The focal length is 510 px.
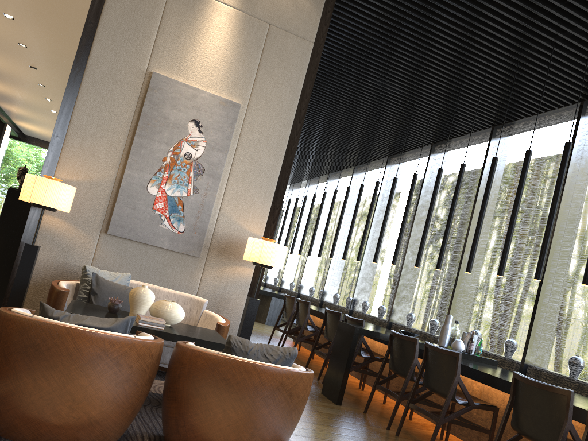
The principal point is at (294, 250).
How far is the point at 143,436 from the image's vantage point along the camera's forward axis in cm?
279

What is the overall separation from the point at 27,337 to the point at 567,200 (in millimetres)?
5818

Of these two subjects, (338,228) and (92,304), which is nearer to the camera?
(92,304)

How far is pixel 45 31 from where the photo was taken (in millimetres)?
9497

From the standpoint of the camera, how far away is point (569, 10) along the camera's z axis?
4449 millimetres

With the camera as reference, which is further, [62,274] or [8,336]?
[62,274]

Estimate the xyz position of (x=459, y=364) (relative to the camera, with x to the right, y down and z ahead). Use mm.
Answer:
(1270, 879, 3909)

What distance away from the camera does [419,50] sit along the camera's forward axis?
19.2 ft

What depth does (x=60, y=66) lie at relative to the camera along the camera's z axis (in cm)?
1144

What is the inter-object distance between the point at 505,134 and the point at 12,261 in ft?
21.6

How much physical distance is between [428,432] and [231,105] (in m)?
3.55

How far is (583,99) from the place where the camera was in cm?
591

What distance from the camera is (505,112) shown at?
6.79 m

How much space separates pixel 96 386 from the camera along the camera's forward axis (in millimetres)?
2258

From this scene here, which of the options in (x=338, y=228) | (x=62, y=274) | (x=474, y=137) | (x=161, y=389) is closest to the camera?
(x=161, y=389)

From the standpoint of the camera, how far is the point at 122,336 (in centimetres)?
229

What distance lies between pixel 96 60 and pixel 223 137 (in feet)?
4.12

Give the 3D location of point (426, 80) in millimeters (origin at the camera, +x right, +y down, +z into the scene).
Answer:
(1696, -2175, 6485)

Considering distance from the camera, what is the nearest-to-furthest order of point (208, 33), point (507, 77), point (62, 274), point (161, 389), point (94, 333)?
1. point (94, 333)
2. point (161, 389)
3. point (62, 274)
4. point (208, 33)
5. point (507, 77)

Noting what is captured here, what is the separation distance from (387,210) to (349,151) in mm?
3638

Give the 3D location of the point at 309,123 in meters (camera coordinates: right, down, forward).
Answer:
(0.28, -2.35, 9.37)

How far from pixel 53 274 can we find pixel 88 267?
17.4 inches

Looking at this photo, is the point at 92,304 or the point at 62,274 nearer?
the point at 92,304
